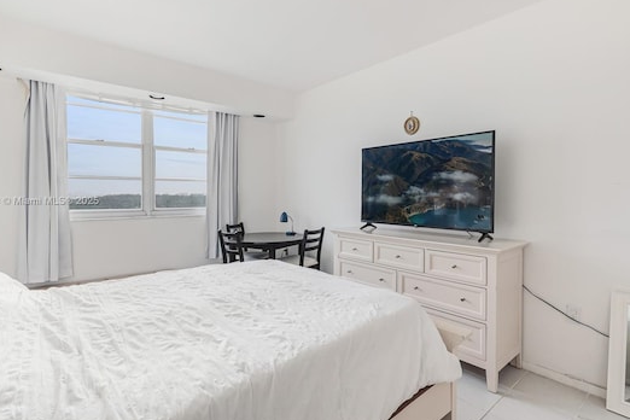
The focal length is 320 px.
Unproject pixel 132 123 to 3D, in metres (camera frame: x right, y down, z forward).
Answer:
(-2.16, -1.03, 3.93)

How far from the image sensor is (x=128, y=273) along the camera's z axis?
3804 millimetres

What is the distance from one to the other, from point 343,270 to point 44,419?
2.58 meters

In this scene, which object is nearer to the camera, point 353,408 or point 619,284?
point 353,408

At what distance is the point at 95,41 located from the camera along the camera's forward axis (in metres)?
3.06

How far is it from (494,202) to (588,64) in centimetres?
108

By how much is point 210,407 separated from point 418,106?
296 cm

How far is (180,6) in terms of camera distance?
2.43 meters

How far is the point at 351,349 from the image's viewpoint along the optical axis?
3.95 ft

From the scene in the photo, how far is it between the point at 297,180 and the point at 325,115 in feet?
3.30

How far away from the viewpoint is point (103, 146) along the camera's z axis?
376 cm

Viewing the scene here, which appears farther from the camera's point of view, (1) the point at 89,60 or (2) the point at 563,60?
(1) the point at 89,60

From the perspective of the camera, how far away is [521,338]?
2.40 metres

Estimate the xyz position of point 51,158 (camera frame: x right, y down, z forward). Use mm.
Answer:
(-2603, -515, 3330)

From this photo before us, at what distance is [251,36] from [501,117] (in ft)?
7.35

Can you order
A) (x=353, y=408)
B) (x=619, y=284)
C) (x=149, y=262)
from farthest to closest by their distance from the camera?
(x=149, y=262) > (x=619, y=284) > (x=353, y=408)

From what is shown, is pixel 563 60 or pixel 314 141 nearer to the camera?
pixel 563 60

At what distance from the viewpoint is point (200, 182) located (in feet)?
14.4

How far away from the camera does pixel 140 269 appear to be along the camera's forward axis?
153 inches

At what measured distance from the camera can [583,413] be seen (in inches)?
74.1

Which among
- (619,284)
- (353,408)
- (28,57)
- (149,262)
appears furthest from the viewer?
(149,262)

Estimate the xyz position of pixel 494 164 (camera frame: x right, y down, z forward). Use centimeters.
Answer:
(130, -33, 227)

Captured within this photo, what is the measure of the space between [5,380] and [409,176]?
266 cm
